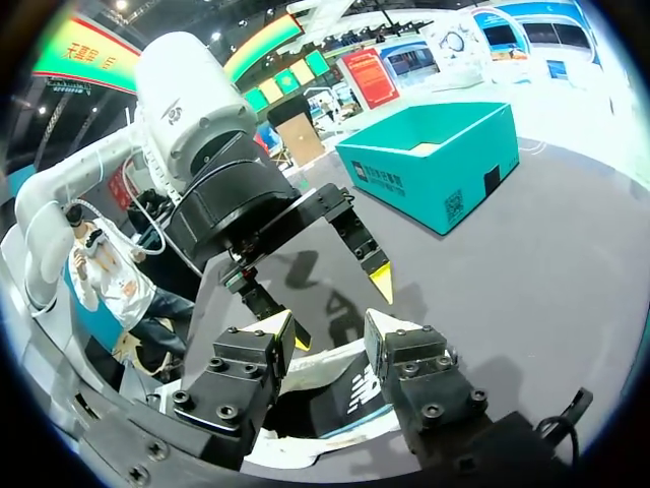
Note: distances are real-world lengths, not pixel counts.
<question>The spot at pixel <387, 293> to the spot at pixel <222, 306>, how far?</question>
<answer>~460 millimeters</answer>
<question>Tell me the distance from the viewpoint to the spot at pixel <445, 199>.</question>
<answer>~282 millimeters</answer>
<question>depth of the spot at pixel <387, 293></question>
<answer>~170 millimeters</answer>
<question>Is the spot at pixel <149, 196> less than 700 millimeters from the camera? True or false?</question>
<answer>false</answer>
